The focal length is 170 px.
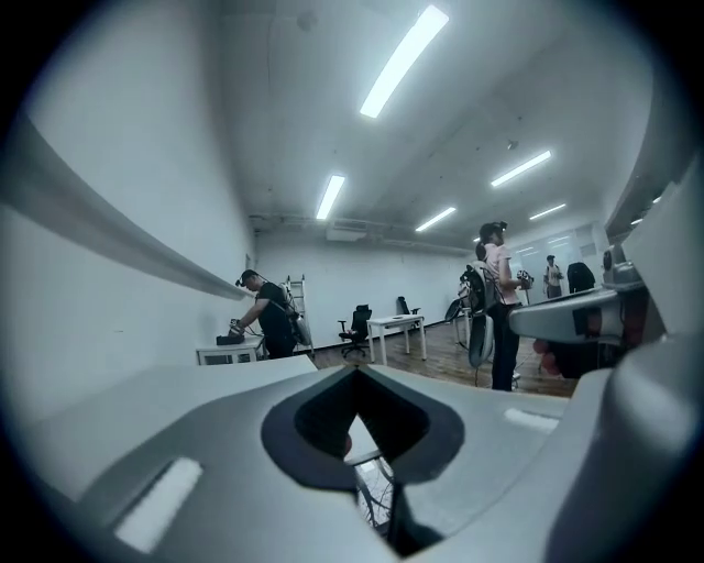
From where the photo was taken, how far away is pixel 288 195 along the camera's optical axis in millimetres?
2804

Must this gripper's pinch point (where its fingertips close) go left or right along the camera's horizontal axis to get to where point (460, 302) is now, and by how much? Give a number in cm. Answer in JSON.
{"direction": "right", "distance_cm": 181.0}

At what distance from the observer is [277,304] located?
1699mm

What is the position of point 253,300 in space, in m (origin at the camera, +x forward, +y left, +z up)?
(3.448, 2.280, -0.392)

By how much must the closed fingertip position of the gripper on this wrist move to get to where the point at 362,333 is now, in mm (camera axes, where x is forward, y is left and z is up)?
(3146, -172, -959)

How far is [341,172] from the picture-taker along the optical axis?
251.6cm

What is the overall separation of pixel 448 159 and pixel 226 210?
11.846 ft

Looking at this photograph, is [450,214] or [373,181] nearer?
[373,181]

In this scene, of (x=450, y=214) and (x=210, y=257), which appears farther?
(x=450, y=214)

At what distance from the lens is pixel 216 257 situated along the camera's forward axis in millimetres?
1436

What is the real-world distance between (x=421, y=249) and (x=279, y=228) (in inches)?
174.81

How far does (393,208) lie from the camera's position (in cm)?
387.1

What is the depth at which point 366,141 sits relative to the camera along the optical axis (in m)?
1.956

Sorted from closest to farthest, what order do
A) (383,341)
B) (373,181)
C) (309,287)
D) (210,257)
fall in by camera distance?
(210,257)
(383,341)
(373,181)
(309,287)

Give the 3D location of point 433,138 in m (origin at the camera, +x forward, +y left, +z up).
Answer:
(1.901, -1.229, 2.232)

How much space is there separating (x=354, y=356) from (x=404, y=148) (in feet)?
12.180

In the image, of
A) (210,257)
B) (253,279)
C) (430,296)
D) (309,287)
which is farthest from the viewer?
(430,296)

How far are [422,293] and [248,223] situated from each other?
504.8cm

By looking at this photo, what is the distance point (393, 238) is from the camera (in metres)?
4.673

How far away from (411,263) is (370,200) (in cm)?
252.0

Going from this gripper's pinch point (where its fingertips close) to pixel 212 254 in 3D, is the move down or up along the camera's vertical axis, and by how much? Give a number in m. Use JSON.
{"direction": "up", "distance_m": 0.343}

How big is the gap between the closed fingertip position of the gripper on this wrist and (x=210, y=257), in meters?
1.848

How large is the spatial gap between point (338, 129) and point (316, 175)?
915 mm

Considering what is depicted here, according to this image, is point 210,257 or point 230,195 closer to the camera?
point 210,257

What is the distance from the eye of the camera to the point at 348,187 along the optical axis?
115.72 inches

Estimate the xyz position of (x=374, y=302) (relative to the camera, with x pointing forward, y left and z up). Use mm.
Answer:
(4384, -563, -518)

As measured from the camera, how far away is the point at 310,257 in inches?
154.41
